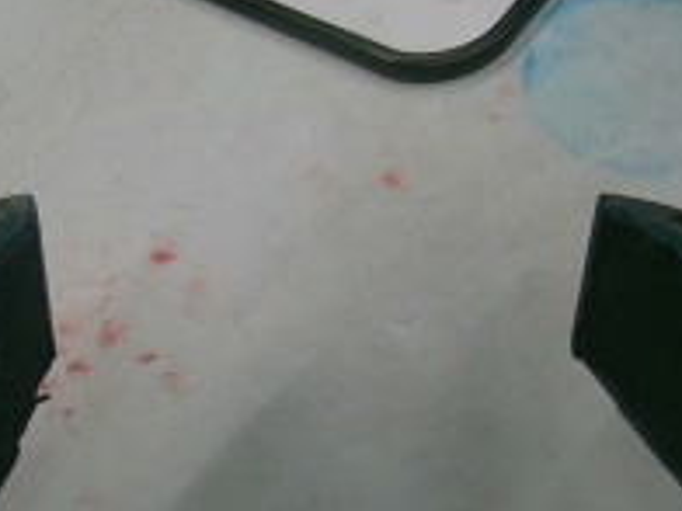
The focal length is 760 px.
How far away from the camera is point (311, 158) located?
0.147 meters

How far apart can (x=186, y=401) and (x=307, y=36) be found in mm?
83

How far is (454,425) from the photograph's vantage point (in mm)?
117

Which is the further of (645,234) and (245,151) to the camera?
(245,151)

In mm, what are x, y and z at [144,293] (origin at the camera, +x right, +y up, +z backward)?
(-36, -7, -135)

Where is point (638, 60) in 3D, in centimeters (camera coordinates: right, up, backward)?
(5.6, 3.7, -15.1)

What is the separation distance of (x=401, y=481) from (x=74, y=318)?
0.214 feet

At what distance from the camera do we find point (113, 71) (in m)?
0.167

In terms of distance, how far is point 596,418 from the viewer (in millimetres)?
116

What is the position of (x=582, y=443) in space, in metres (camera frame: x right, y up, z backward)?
(0.035, -0.028, -0.114)

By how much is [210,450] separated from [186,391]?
0.037 ft

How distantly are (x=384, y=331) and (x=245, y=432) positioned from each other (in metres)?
0.028

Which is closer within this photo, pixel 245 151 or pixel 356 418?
pixel 356 418

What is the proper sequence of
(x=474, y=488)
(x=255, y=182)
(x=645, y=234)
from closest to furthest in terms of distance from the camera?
(x=645, y=234)
(x=474, y=488)
(x=255, y=182)

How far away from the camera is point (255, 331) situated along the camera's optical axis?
12.9 centimetres

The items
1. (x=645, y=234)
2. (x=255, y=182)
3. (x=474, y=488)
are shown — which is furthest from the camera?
(x=255, y=182)

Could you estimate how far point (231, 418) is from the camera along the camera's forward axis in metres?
0.121

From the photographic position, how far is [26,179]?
0.153 metres

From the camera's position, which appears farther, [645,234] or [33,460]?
[33,460]

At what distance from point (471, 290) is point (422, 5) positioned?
0.067 metres

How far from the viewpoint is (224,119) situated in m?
0.155

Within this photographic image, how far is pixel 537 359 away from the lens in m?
0.121
